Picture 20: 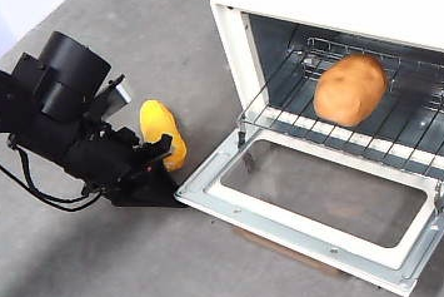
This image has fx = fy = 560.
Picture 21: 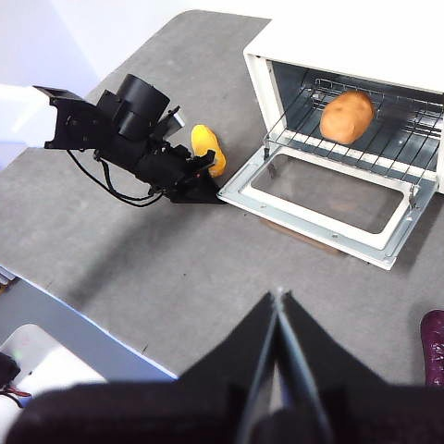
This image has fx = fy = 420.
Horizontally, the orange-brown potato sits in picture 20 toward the right.
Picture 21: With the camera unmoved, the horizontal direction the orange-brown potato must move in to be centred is left.
